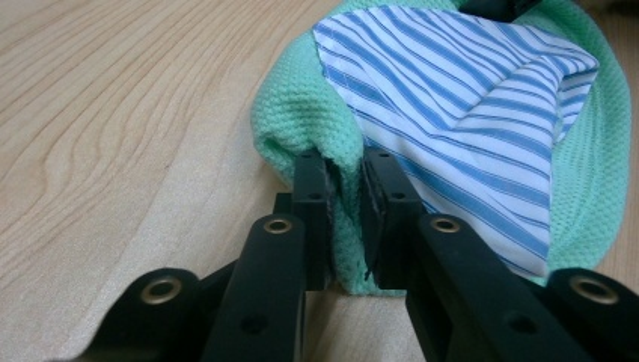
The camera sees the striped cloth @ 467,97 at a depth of 11.3 cm.
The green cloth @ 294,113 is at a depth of 9.6 cm.
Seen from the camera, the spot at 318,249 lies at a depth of 7.5 cm.
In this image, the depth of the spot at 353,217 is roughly 9.3 cm.
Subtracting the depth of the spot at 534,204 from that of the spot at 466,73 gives 3.7 cm.
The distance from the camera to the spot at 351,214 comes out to 9.4 cm.
